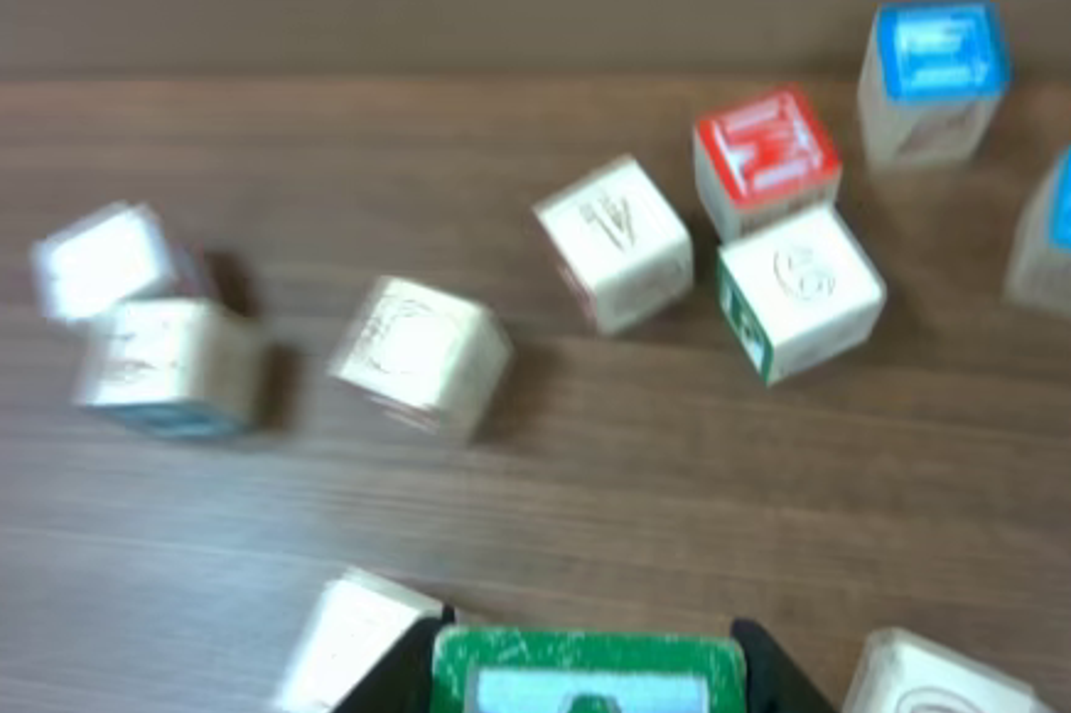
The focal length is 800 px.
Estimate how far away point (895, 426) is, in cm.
21.4
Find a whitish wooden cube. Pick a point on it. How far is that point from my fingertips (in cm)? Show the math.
Where the fingertips would meet: at (587, 656), depth ≈ 9.5 cm
Whitish wooden cube: at (770, 165), depth ≈ 20.9 cm
Ahead = object depth - fingertip depth = 20.9 - 9.5 = 11.4 cm
Right of the fingertips ≈ 4.8 cm
Down from the fingertips ≈ -8.7 cm
Distance = sqrt(ahead^2 + right^2 + down^2) = sqrt(11.4^2 + 4.8^2 + (-8.7)^2) = 15.1 cm
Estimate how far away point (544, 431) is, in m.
0.227
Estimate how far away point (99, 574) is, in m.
0.231
